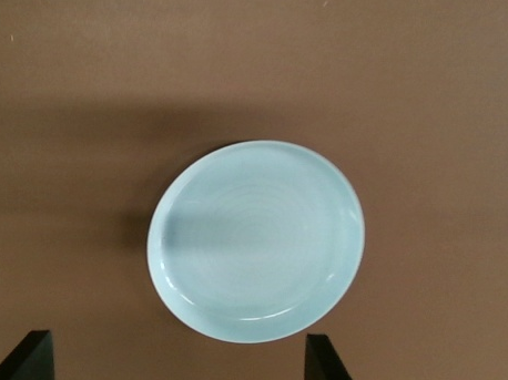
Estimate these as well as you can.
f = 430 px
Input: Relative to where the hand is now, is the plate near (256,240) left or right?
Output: The answer is right.
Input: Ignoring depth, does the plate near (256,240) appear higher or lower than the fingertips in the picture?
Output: The plate near (256,240) is higher in the picture.
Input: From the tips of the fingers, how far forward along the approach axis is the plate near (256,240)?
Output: That'd be 8.3 inches.
